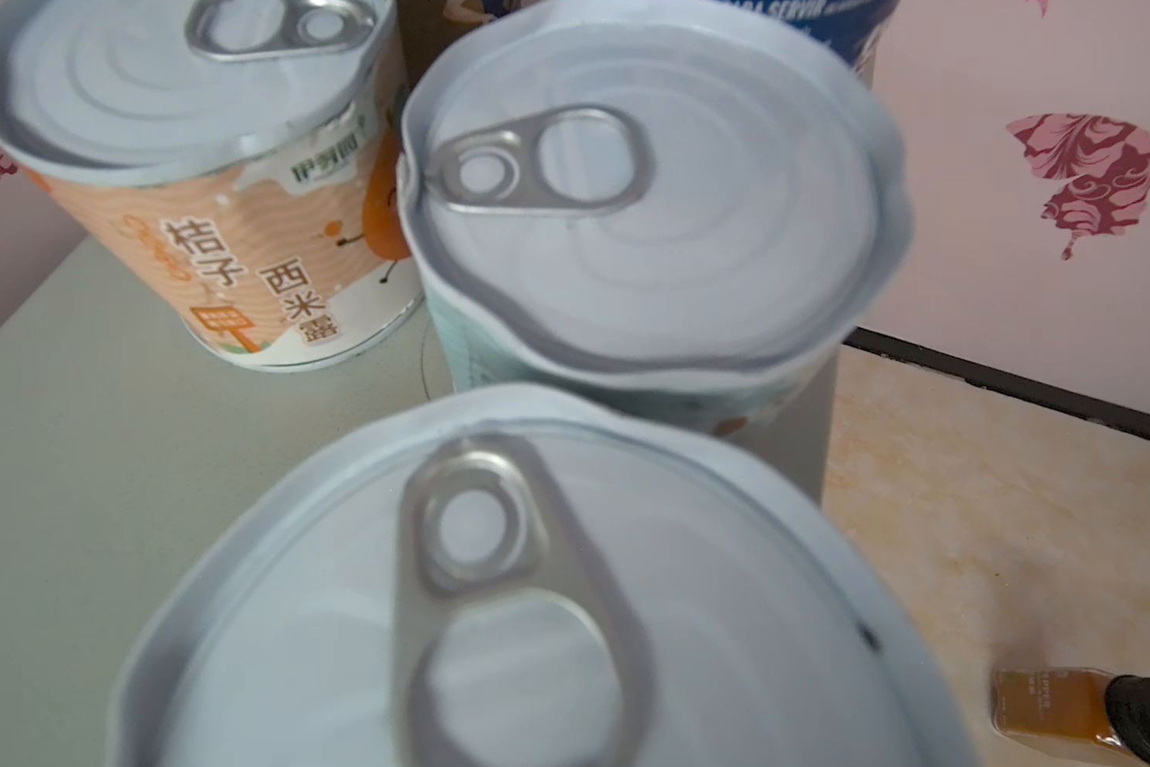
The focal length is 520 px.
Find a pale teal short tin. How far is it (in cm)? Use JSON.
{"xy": [648, 223], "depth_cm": 7.4}
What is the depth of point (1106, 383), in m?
0.51
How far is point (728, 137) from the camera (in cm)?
8.1
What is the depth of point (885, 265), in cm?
7.0
